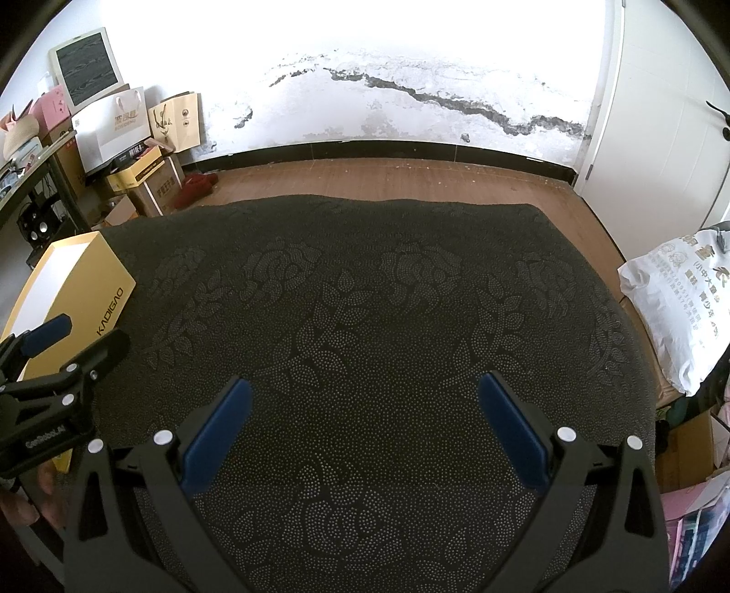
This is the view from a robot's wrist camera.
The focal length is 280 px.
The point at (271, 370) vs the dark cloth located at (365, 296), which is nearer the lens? The point at (271, 370)
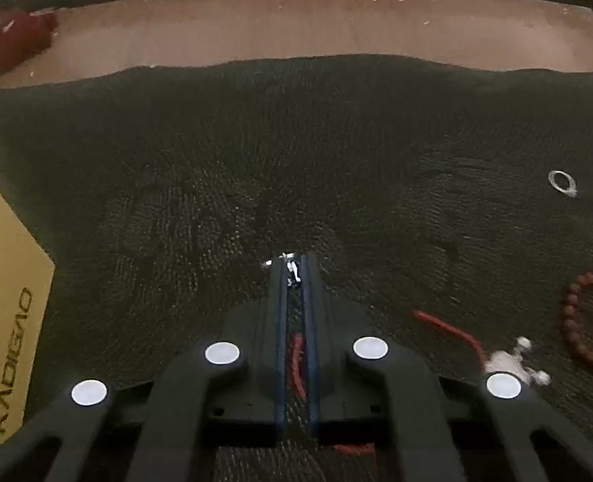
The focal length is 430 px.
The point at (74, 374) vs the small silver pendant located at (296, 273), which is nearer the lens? The small silver pendant located at (296, 273)
